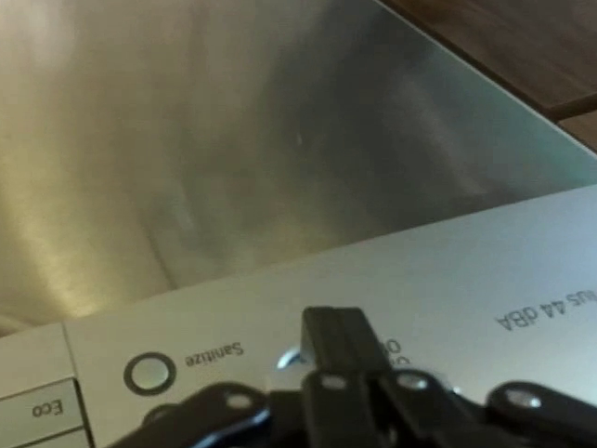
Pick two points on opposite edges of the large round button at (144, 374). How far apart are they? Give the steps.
Physical span ≈ 1.3 cm
Edges: (124, 374), (175, 374)
Span in the image = 175 - 124 = 51 px
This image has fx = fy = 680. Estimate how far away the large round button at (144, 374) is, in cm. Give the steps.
Distance = focal length · physical span / span in the image = 680 · 1.3 / 51 = 17.3 cm
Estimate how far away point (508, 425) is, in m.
0.117
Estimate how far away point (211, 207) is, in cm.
25.0
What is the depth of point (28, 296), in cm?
22.4
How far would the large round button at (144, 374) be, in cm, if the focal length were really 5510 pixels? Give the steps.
Distance = focal length · physical span / span in the image = 5510 · 1.3 / 51 = 140.5 cm
